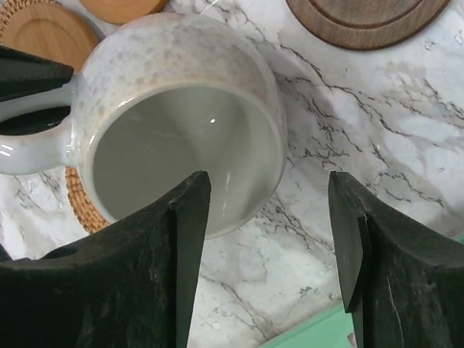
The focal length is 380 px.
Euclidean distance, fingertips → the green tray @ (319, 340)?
The separation between the fingertips and the green tray @ (319, 340) measures 0.156 m.
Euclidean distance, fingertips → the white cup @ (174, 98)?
The separation between the fingertips and the white cup @ (174, 98) measures 0.064 m.
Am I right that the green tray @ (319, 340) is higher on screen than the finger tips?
No.
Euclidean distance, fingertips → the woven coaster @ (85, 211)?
The separation between the fingertips and the woven coaster @ (85, 211) measures 0.213 m.
